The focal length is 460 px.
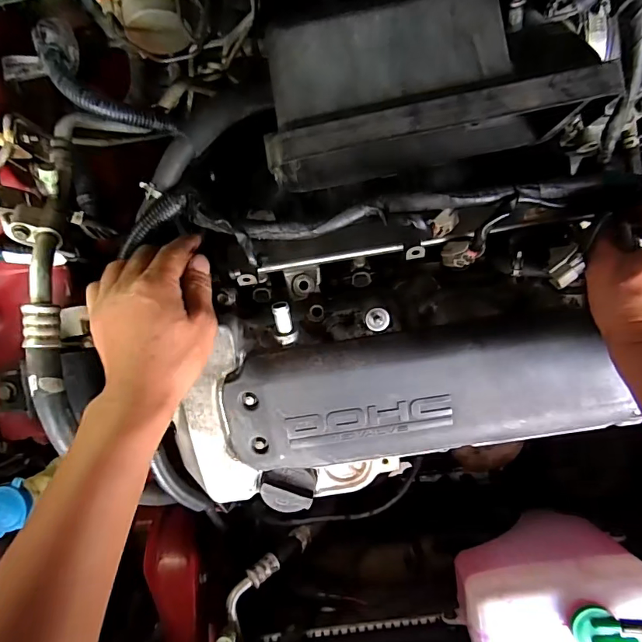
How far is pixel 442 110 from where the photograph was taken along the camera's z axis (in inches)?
11.47

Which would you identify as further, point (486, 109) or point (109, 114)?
point (109, 114)

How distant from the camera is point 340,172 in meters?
0.42

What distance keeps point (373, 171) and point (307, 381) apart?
19.9 centimetres

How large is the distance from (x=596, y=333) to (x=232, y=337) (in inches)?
11.75

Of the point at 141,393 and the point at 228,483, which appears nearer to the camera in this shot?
the point at 141,393

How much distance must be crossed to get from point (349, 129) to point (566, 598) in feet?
1.50

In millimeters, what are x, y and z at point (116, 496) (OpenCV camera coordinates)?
(-134, 115, 297)

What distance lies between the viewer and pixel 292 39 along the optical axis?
0.30 metres

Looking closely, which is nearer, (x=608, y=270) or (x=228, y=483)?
(x=608, y=270)

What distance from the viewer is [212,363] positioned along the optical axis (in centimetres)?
40.2

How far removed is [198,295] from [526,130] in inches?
12.19

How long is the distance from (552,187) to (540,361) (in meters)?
0.14

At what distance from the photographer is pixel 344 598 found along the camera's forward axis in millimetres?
521

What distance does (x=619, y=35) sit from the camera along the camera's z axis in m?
0.33

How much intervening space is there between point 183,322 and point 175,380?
0.142 ft

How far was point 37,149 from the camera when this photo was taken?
44.2cm

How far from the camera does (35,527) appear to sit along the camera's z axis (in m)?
0.28

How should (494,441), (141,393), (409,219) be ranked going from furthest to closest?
(494,441), (409,219), (141,393)

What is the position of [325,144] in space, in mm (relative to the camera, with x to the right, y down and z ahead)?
(3, -112, 301)

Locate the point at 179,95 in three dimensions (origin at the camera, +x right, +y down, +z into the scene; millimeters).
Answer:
(-166, -264, 560)

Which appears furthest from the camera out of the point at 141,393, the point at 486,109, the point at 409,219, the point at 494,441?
the point at 494,441

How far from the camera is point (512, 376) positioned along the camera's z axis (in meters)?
0.38
